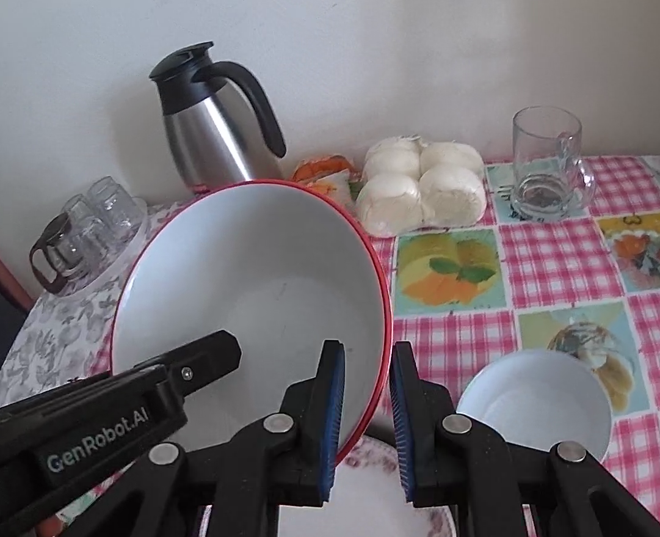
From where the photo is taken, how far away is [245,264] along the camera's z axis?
171 millimetres

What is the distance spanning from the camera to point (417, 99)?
1.592 ft

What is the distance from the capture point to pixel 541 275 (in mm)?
339

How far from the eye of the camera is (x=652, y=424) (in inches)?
8.04

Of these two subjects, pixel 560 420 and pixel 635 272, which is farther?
pixel 635 272

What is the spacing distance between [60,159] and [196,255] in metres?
0.813

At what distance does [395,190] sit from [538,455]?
0.354 meters

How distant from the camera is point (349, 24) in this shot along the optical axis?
42.1cm

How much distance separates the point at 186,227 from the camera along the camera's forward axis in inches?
6.14

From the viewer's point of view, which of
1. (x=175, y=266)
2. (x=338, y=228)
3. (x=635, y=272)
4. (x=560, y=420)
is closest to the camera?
(x=338, y=228)

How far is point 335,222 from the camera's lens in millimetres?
135

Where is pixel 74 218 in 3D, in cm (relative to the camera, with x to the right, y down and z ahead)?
(-49.4, -8.9, 59.6)

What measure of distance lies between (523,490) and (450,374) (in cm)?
26.0

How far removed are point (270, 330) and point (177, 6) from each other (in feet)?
1.722

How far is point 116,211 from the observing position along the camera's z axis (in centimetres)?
61.4

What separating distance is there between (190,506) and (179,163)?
0.445 metres

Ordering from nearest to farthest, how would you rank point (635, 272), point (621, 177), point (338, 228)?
point (338, 228) < point (635, 272) < point (621, 177)

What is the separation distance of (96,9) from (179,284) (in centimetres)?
60.6

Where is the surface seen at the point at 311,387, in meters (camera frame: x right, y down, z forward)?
(-0.005, 0.032, 0.098)

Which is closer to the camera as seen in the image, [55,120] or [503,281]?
[503,281]

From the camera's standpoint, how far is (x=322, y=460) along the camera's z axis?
7.3 cm

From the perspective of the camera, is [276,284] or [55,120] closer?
[276,284]

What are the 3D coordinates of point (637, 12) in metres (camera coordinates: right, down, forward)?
(0.410, -0.347, 0.286)
